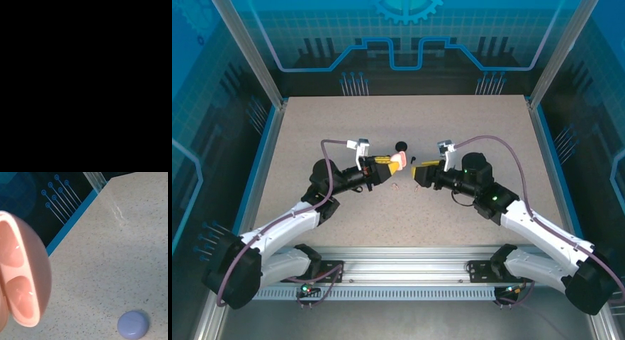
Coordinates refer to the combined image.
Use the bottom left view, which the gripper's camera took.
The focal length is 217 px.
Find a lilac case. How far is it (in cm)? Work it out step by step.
Location: (132, 324)
Opposite edges: (117, 324), (149, 324)
Span in the image = 149 − 117 = 32 px
Physical span ≈ 5.0 cm
Depth = focal length × physical span ÷ span in the image = 217 × 5.0 ÷ 32 = 33.9 cm
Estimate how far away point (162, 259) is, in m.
0.41
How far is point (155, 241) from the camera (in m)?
0.45
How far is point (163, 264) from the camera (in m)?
0.40
